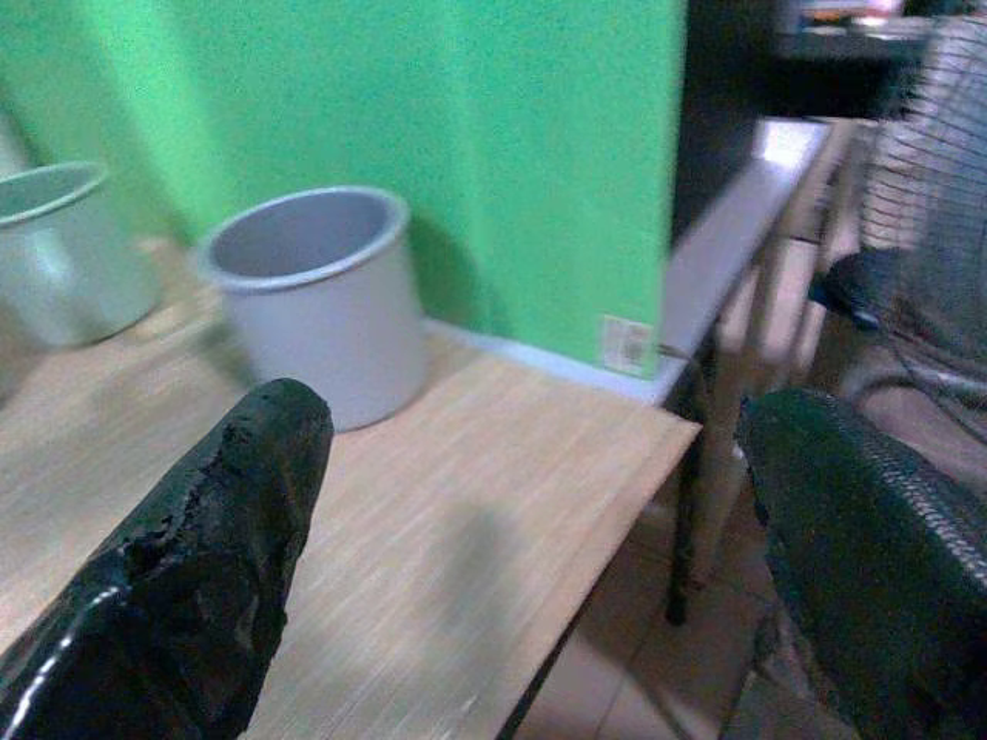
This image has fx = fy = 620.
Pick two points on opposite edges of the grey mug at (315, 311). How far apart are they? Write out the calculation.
Physical span ≈ 7.3 cm
Opposite edges: (233, 323), (418, 298)
Span in the image = sqrt((418 - 233)^2 + (323 - 298)^2) = 187 px
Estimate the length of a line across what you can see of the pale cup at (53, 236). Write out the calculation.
Physical span ≈ 10.5 cm
Opposite edges: (23, 173), (103, 338)
Span in the image = sqrt((103 - 23)^2 + (338 - 173)^2) = 183 px
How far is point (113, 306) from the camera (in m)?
0.34
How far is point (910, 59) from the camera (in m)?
0.41
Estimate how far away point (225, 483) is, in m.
0.07
